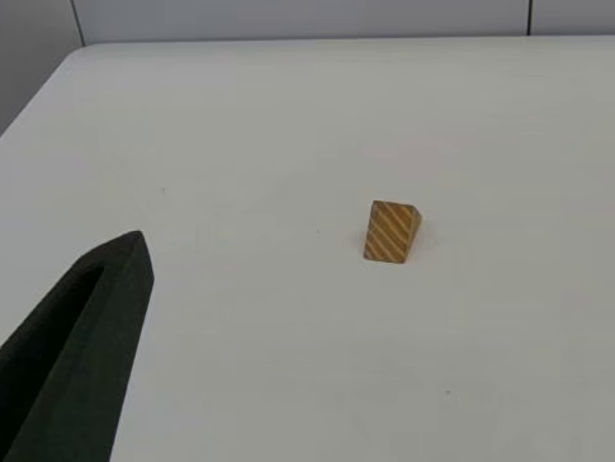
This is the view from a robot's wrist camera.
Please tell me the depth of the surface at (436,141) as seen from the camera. approximately 57.7 centimeters
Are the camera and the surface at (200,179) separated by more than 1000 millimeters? no
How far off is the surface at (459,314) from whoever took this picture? approximately 42.3 centimeters
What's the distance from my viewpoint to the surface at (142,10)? approximately 75.2 centimeters
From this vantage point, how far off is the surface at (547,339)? approximately 40.2 centimeters
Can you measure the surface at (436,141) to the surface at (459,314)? approximately 18.7 centimeters
